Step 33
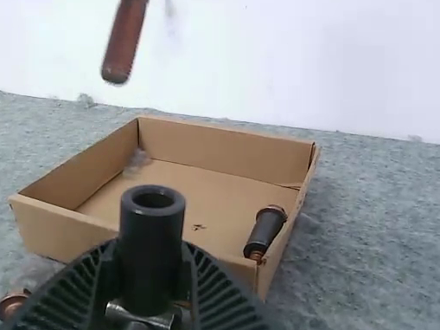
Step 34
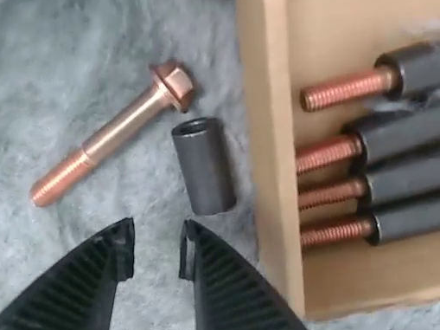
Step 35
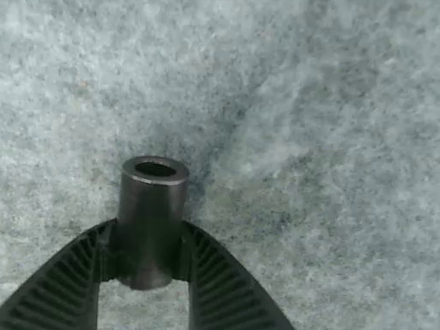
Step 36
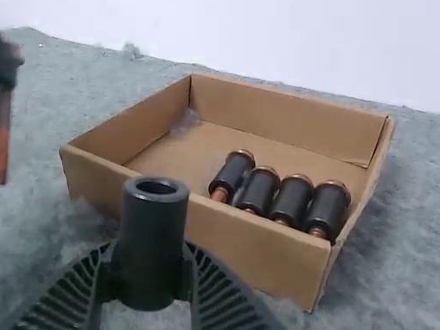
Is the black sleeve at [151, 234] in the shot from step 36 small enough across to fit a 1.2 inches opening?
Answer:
Yes.
